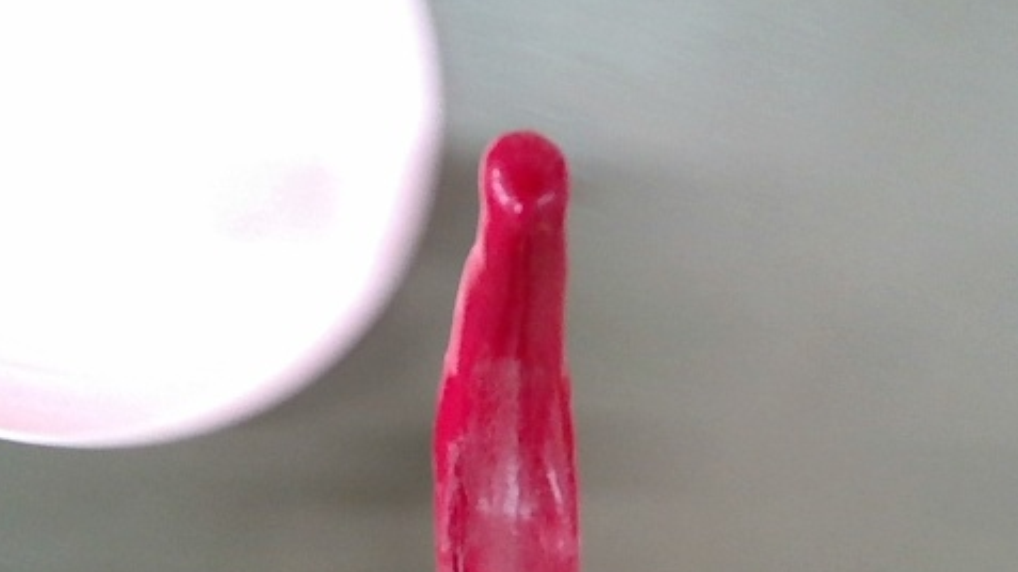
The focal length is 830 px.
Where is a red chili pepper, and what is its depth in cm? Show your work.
Pixel: (504, 421)
Endpoints: (436, 486), (575, 483)
Apparent span = √((575 - 436)² + (486 - 483)²) = 139 px
Real span ≈ 2.4 cm
Depth = focal length × real span / apparent span = 830 × 2.4 / 139 = 14.3 cm
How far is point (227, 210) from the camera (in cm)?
24.2
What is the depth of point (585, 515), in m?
0.296
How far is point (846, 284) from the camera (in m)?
0.284
